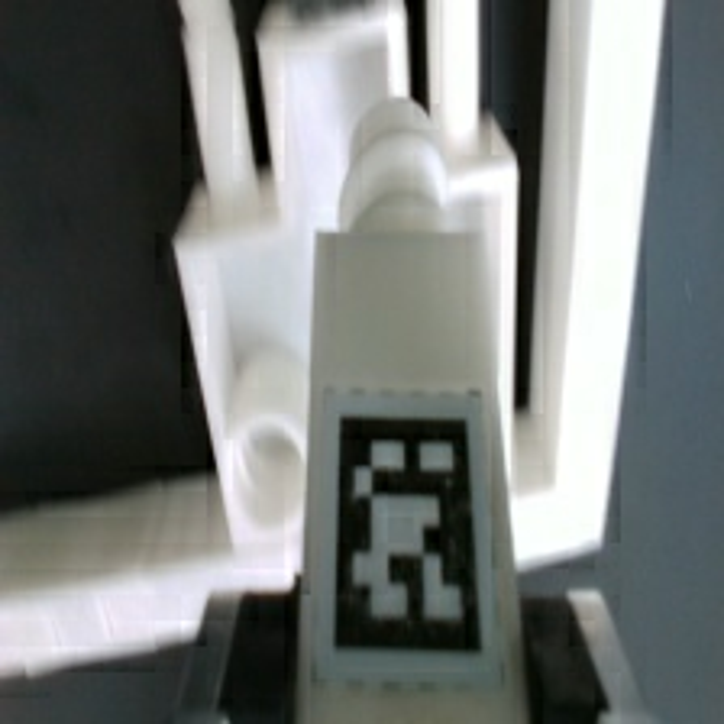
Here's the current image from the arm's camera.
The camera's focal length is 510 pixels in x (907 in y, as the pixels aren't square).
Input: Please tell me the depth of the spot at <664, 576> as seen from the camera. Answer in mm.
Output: 252 mm
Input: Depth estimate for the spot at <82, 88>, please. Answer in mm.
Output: 163 mm
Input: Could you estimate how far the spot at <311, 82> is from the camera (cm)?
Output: 16.4 cm
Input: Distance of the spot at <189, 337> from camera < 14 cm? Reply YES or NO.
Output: NO
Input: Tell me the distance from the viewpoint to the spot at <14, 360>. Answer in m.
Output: 0.191 m
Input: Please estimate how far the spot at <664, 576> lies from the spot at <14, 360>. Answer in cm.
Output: 29.0 cm
